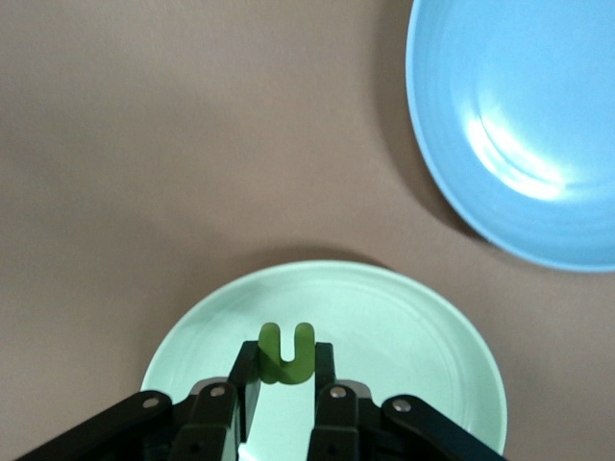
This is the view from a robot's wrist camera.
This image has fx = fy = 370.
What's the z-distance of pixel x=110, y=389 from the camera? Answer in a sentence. The picture puts pixel x=110, y=389 at a depth of 0.218 m.
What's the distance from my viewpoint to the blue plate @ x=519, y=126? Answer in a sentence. Measured from the camera, the blue plate @ x=519, y=126 is 0.191 m away.
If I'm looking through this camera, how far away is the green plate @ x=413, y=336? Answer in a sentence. The depth of the green plate @ x=413, y=336 is 0.212 m.
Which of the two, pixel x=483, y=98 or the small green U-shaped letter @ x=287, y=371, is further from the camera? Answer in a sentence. Of pixel x=483, y=98 and the small green U-shaped letter @ x=287, y=371, the one farther from the camera is pixel x=483, y=98.
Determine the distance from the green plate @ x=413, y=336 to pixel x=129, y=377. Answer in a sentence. A straight line from the green plate @ x=413, y=336 to pixel x=129, y=377 would be 0.167 m long.
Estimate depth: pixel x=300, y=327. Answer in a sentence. The scene depth at pixel x=300, y=327 is 0.158 m.
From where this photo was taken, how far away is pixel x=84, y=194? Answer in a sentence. The camera is separated from pixel x=84, y=194 by 0.195 m.
